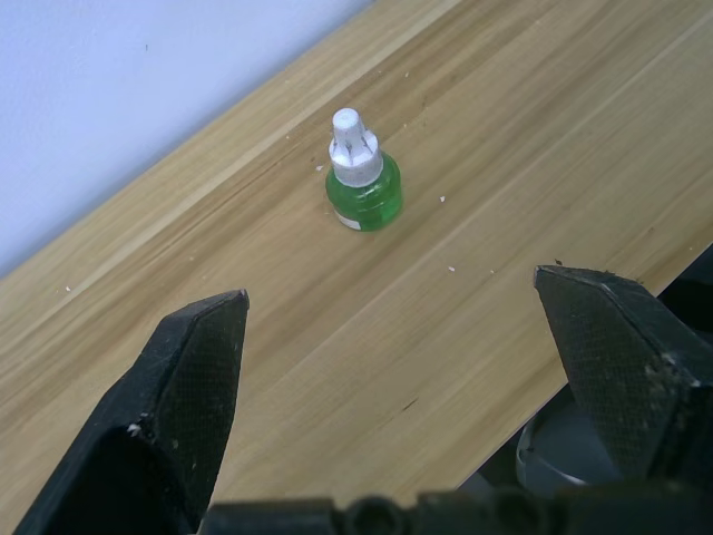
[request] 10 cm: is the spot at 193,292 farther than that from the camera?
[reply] yes
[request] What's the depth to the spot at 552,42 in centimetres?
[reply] 29.6 cm
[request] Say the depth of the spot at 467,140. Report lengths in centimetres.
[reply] 28.0 cm
